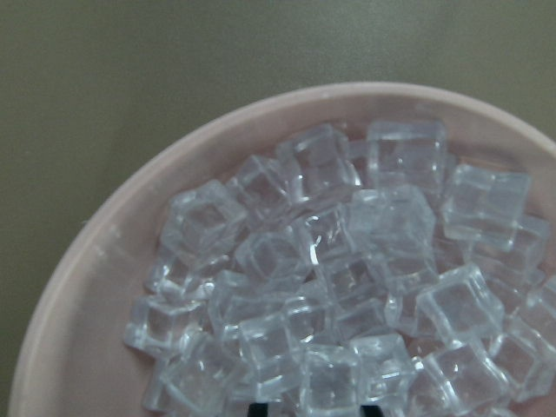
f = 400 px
[request] Which is farther away in this picture, the point at [516, 246] or the point at [433, 35]?
[reply] The point at [433, 35]
[request] For my depth test, please say which of the point at [298, 206] and the point at [10, 360] is the farther object.
[reply] The point at [10, 360]
[request] Check whether the distance from the camera to the point at [69, 89] is below 39 cm. True or false?
[reply] True
[request] The point at [399, 59] and the point at [269, 217]: which of them is farther from the lens?
[reply] The point at [399, 59]
[request] Estimate the true distance between the point at [269, 217] and the point at [298, 206]. No need to be exact.
[reply] 1 cm
